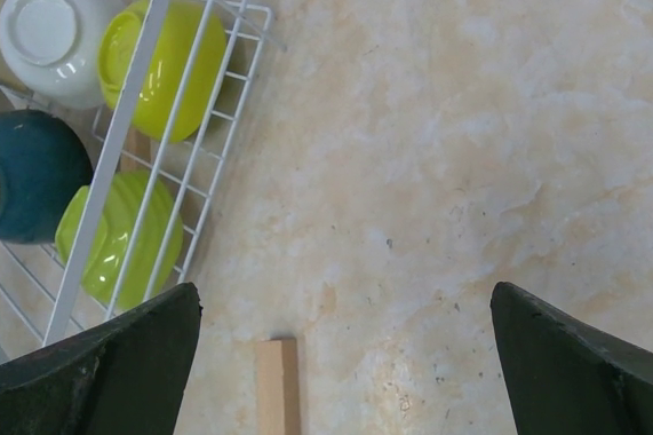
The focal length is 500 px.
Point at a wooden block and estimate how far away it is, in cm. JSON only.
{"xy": [278, 392], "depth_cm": 31.6}
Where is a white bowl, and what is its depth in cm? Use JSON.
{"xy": [60, 10], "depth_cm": 38.7}
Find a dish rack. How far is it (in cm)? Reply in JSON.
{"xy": [188, 173], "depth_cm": 34.5}
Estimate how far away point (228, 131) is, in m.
0.40
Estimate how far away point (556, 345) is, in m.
0.10
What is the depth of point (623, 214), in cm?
23.1
